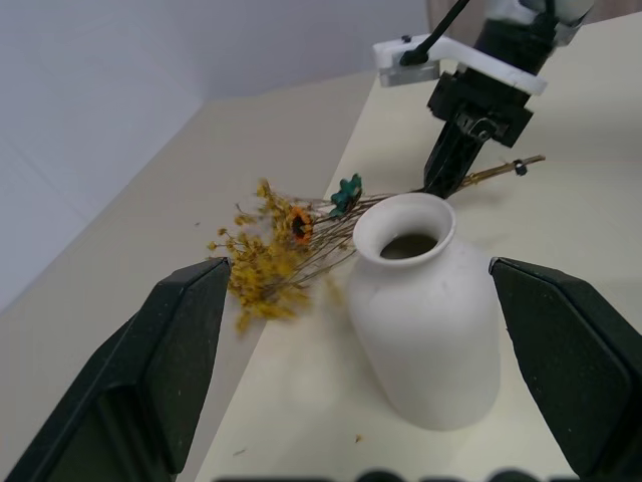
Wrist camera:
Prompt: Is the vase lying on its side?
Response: No, it's upright.

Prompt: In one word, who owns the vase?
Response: Unknown

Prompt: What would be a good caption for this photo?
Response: A robot gripper holds a bunch of dried yellow flowers beside a white vase on a pale table.

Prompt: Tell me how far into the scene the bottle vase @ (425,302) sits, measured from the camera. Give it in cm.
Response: About 17.8 cm

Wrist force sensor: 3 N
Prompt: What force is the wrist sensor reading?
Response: The wrist force sensor reads 3 N.

